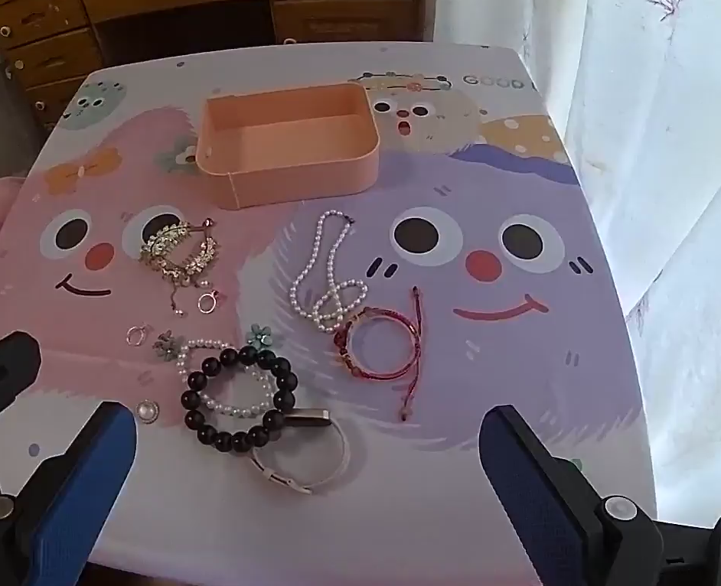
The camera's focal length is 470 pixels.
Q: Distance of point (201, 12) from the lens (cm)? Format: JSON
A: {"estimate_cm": 105.9}
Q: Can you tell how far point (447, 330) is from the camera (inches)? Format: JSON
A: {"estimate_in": 14.9}
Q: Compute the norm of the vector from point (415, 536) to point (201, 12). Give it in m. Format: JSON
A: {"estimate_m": 1.289}
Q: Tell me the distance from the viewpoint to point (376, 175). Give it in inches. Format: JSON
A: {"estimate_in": 17.9}
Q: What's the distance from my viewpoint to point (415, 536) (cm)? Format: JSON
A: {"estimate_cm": 29.5}
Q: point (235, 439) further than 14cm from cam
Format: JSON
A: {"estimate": true}
